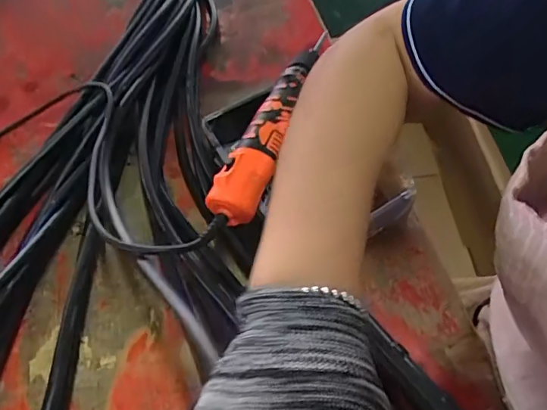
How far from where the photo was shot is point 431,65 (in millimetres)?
288

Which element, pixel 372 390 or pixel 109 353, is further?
pixel 109 353

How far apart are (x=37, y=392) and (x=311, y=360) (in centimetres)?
32.0

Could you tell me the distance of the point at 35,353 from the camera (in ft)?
1.435

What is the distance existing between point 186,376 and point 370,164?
0.251 m

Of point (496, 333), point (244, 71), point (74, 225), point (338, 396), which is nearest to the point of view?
point (338, 396)

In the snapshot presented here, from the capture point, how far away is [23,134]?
0.599 m

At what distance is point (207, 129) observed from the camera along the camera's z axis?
526 mm

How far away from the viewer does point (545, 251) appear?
0.741 feet

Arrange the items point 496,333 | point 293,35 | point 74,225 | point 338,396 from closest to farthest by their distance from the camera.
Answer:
point 338,396 < point 496,333 < point 74,225 < point 293,35

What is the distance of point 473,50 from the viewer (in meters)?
0.285

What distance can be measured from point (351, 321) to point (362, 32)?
7.83 inches

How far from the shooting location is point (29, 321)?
462 millimetres

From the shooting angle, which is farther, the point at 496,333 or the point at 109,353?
the point at 109,353

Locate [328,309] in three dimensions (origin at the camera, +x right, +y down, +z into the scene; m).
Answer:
(0.024, 0.046, 0.218)

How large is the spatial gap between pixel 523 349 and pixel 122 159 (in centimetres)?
43.8

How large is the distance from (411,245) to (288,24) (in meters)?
0.396

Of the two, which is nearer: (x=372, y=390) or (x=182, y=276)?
(x=372, y=390)

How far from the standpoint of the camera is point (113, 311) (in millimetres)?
461

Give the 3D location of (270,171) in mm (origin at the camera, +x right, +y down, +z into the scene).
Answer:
(-3, -31, 452)

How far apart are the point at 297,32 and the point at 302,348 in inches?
25.22

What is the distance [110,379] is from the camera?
0.420 m

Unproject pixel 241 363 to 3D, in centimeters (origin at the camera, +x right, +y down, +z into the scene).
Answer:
(-1.4, 6.7, 20.9)
